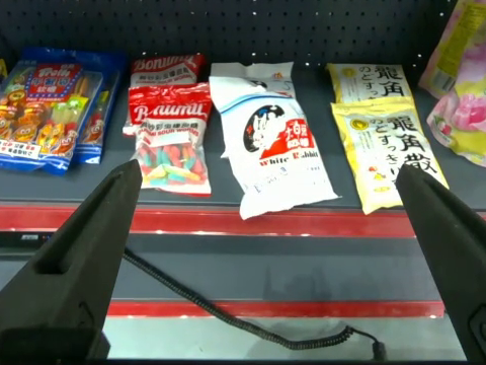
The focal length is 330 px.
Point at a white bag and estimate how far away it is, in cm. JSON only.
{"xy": [271, 137], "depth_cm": 45.0}
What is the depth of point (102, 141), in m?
0.488
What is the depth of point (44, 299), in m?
0.071
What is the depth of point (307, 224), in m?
0.453
